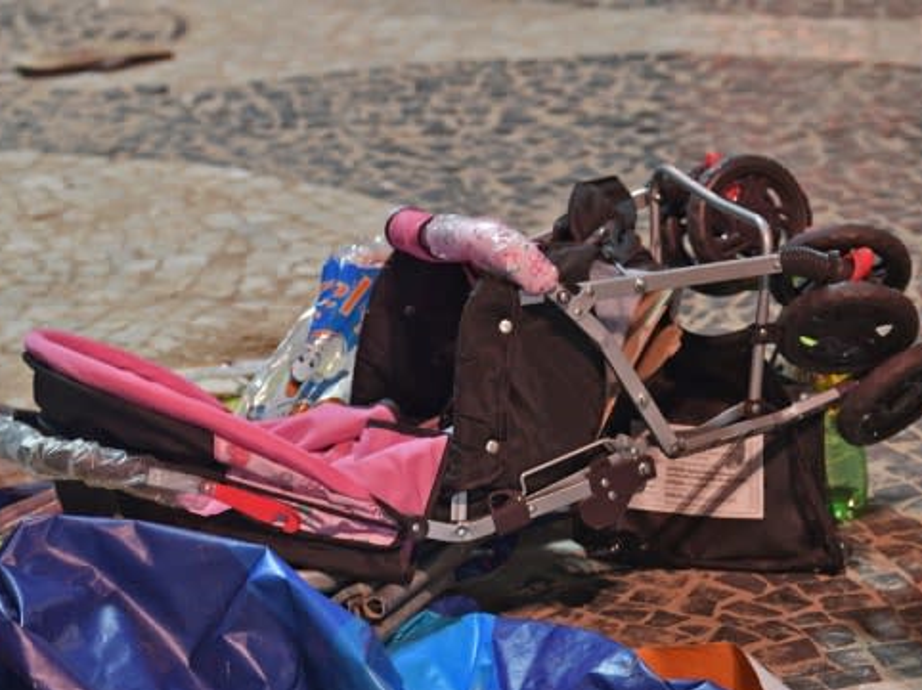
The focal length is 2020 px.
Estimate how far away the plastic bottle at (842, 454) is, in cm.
490.6
